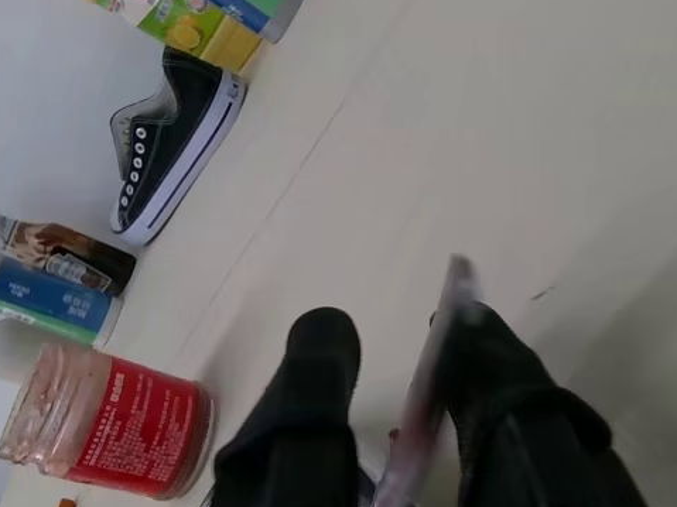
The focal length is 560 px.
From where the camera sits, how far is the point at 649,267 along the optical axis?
0.354 feet

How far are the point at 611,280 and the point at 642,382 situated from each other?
0.023m

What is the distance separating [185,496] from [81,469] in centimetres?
5.1

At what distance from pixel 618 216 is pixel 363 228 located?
111 millimetres

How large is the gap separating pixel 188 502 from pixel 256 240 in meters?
0.144

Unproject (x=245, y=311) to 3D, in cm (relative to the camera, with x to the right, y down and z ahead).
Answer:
(-4.9, 3.1, 29.2)

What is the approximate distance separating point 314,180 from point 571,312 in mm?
187

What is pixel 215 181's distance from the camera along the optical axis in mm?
483

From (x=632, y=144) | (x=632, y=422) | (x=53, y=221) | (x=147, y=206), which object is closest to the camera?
(x=632, y=422)

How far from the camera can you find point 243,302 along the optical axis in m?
0.299

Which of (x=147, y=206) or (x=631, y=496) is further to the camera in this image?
(x=147, y=206)

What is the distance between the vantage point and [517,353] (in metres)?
0.078

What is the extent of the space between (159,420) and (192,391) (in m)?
0.022

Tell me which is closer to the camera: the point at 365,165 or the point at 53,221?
the point at 365,165

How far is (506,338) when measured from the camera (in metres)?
0.082

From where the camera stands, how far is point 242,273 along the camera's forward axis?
32.2 centimetres

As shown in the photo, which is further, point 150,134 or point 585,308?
point 150,134

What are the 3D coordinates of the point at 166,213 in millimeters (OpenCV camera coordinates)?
(-184, -42, 595)

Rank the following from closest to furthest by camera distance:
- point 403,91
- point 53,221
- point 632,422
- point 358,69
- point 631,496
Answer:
point 631,496, point 632,422, point 403,91, point 358,69, point 53,221

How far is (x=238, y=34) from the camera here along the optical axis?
0.557 m

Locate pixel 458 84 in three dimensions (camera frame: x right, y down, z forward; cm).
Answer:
(4.3, -6.0, 20.2)

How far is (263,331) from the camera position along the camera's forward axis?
0.854 ft

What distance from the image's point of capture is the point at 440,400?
3.26 inches
